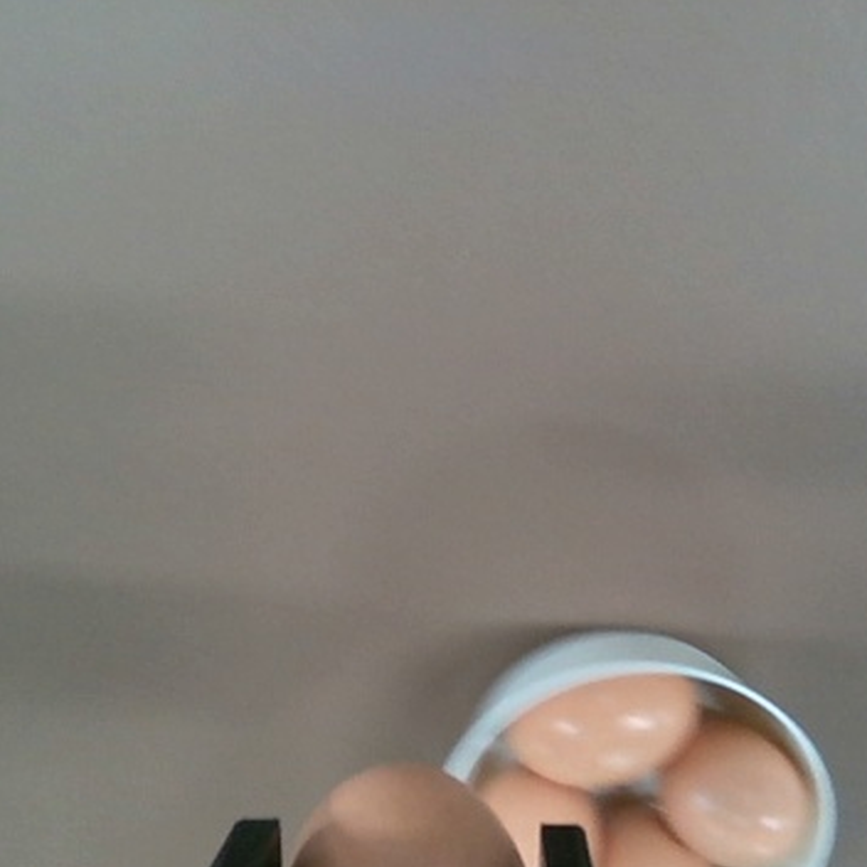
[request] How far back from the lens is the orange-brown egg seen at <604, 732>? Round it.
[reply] 29 centimetres.
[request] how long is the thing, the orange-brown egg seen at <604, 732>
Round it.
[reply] 6 centimetres.
